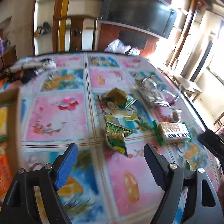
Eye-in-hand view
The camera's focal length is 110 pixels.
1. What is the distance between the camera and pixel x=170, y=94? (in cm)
29.5 cm.
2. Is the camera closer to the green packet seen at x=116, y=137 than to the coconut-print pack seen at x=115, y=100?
Yes.
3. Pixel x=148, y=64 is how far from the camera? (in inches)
18.7 in.
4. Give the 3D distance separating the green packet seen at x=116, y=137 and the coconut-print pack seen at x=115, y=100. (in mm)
112 mm.
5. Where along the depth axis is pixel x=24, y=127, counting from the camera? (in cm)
16.4 cm.
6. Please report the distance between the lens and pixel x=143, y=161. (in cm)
17.4 cm.
